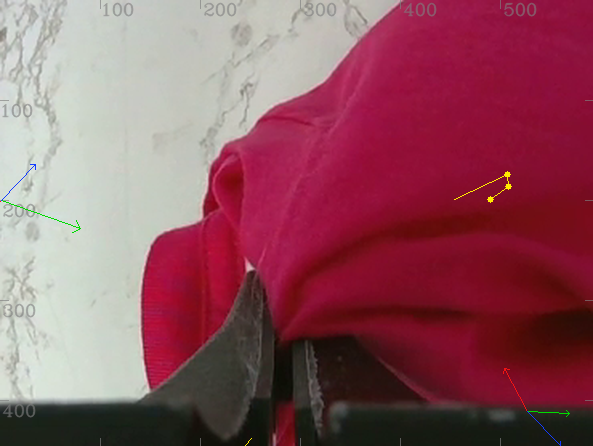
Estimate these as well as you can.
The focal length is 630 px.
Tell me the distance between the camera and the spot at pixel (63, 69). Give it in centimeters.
39.3
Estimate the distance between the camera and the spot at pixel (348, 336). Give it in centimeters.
10.6
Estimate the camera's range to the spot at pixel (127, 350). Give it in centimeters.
38.1
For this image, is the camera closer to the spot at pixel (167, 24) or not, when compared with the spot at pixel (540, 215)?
No.
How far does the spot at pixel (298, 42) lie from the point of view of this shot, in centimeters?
32.4
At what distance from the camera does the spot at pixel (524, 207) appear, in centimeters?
12.9
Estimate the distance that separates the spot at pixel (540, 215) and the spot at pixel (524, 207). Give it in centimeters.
0.4
